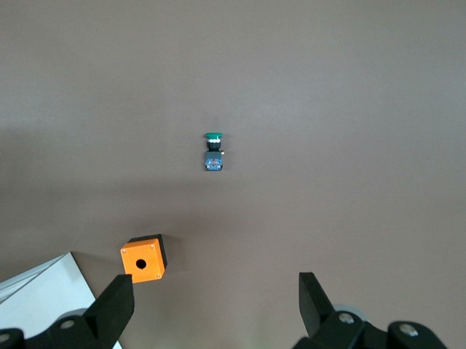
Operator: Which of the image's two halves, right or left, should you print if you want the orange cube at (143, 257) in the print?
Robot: left
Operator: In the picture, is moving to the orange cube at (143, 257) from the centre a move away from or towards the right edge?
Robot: away from
